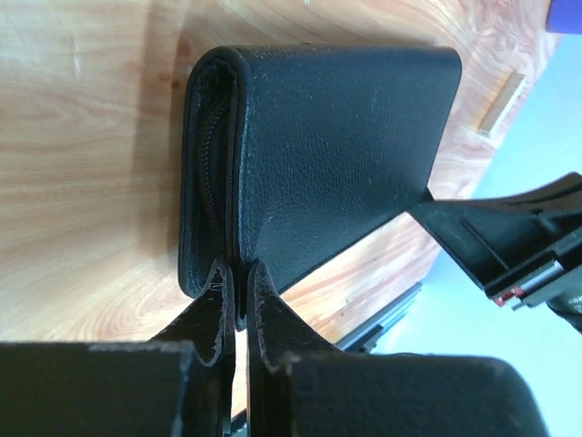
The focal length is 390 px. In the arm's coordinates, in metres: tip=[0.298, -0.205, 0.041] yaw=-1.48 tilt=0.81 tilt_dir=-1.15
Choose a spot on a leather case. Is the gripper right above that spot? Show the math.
Leather case: pixel (314, 118)
Going straight down, the gripper lands at: (209, 245)
Gap right in the picture ≈ 0.040 m
Gap up in the picture ≈ 0.047 m
Picture right, in the arm's axes = (cos(yaw), sin(yaw)) = (cos(-1.48), sin(-1.48)) = (0.091, -0.996)
Picture up, in the arm's axes = (-sin(yaw), cos(yaw)) = (0.996, 0.091)
Move = gap right × picture right + gap up × picture up = 0.040 × (0.091, -0.996) + 0.047 × (0.996, 0.091) = (0.050, -0.036) m
Goal = tip + move = (0.298, -0.205) + (0.050, -0.036) = (0.348, -0.241) m
Length of the move = √(0.050² + (-0.036)²) = 0.062 m
Lined up (within 0.02 m)? 0.062 ≥ 0.02, so no
